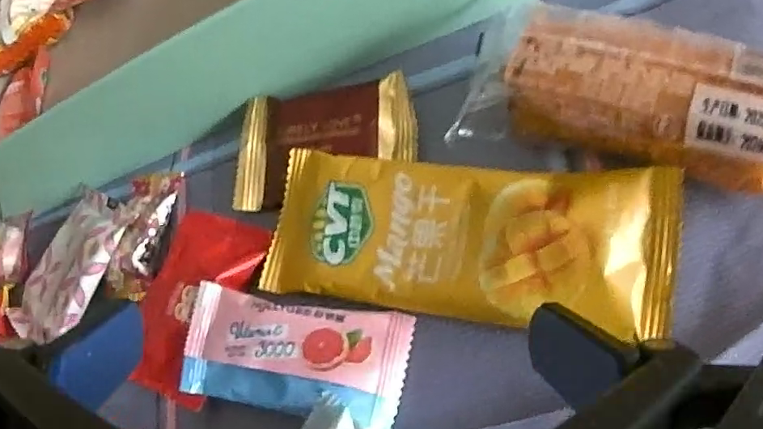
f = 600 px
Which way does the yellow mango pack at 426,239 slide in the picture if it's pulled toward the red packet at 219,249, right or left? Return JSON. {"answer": "left"}
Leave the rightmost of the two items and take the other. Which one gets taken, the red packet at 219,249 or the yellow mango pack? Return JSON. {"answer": "the red packet"}
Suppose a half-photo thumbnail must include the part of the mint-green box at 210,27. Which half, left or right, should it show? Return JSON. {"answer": "left"}
